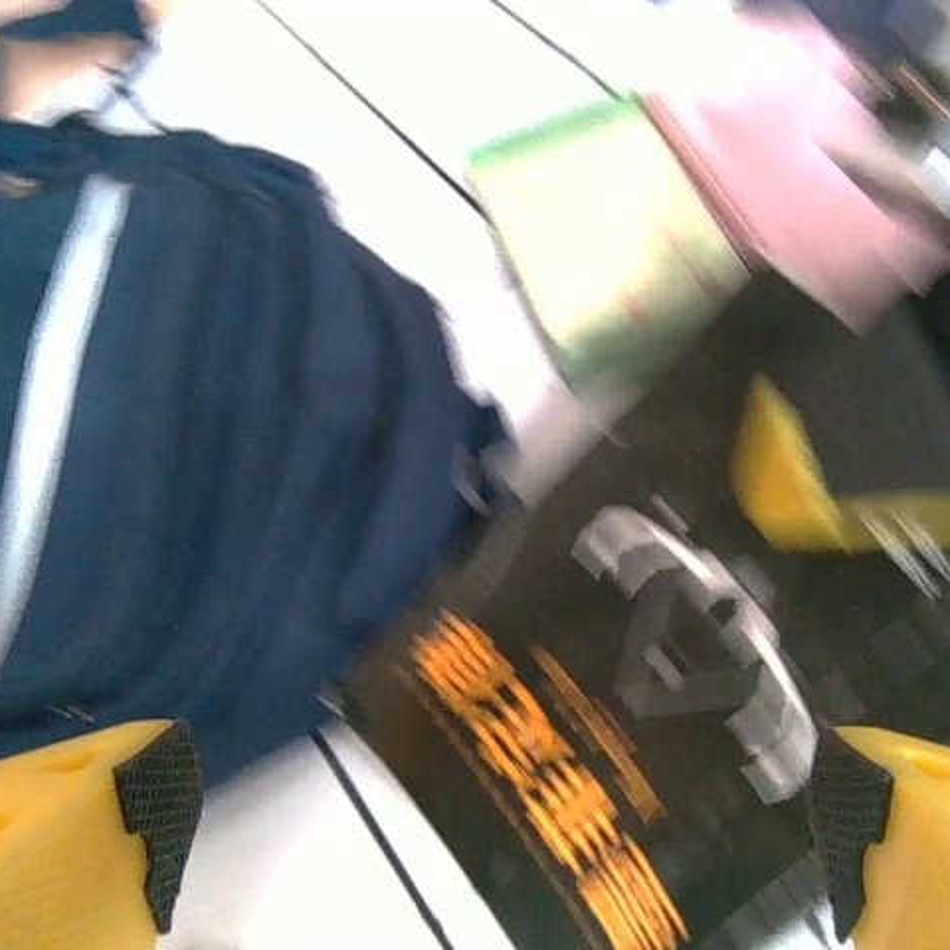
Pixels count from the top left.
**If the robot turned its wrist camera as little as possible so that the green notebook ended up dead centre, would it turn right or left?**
Right

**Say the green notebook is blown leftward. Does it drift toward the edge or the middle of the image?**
The middle

